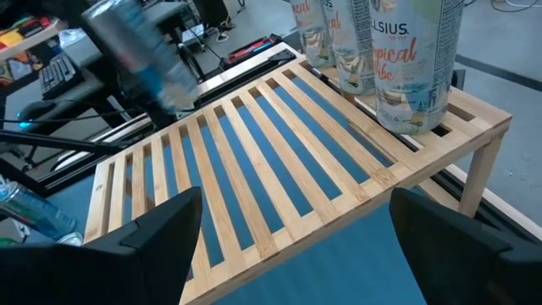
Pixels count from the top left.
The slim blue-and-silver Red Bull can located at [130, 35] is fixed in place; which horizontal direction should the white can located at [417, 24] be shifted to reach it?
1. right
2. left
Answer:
2. left
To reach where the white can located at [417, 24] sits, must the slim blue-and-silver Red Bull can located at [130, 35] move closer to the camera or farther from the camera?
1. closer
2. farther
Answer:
1. closer
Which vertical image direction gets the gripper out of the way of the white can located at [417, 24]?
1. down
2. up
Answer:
1. down
